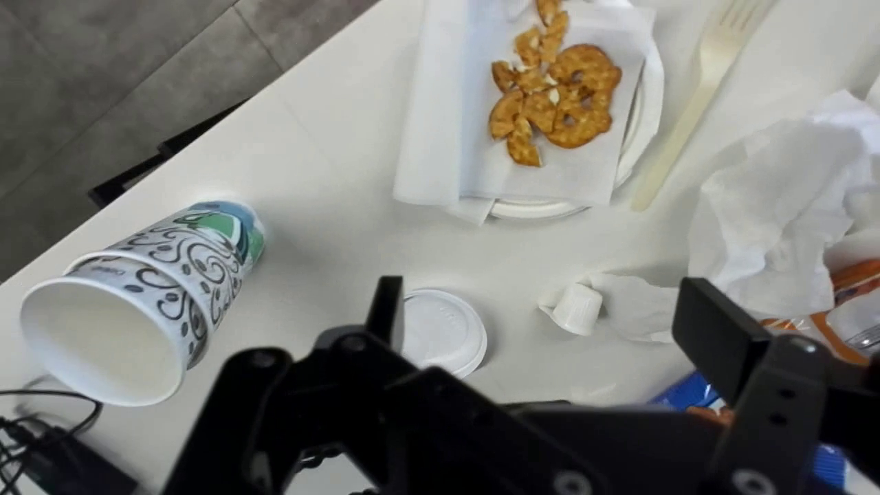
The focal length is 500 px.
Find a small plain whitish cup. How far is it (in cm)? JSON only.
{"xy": [577, 307], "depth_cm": 37.6}
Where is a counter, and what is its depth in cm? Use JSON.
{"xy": [331, 179], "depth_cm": 36.2}
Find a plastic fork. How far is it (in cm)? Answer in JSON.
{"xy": [698, 96], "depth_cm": 31.1}
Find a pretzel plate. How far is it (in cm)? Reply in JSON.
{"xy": [639, 137], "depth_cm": 31.8}
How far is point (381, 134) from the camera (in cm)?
34.3
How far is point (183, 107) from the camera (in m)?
1.262
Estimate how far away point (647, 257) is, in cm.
37.1
